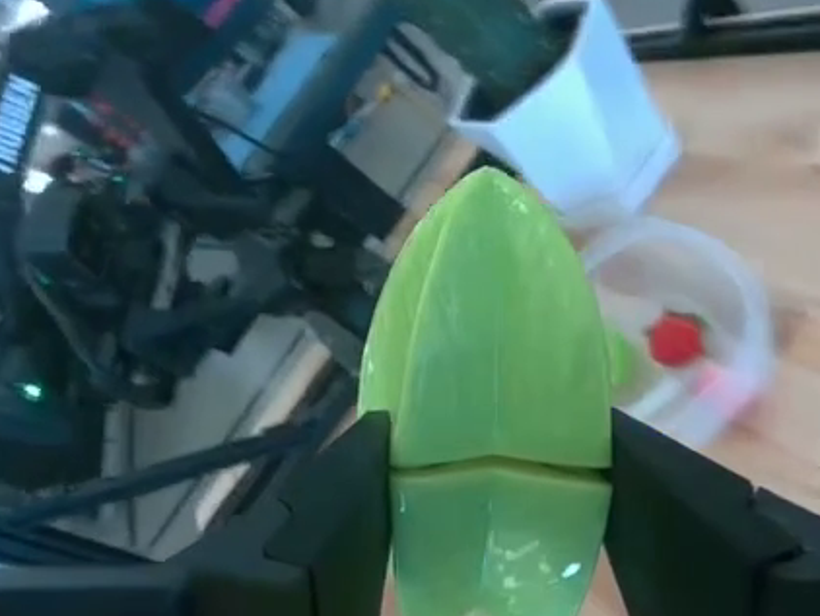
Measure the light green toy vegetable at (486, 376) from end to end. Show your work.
Physical size ≈ 6.9 cm
Edges: (479, 613), (493, 168)
Size in the image = √((493 − 479)² + (613 − 168)²) = 445 px
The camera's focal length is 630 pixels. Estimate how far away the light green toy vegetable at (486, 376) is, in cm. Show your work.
Depth = focal length × physical size / size in the image = 630 × 6.9 / 445 = 9.8 cm
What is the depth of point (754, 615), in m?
0.06
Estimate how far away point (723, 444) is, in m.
0.36
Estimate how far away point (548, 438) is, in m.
0.09
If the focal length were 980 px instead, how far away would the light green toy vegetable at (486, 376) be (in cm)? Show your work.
Depth = focal length × physical size / size in the image = 980 × 6.9 / 445 = 15.2 cm
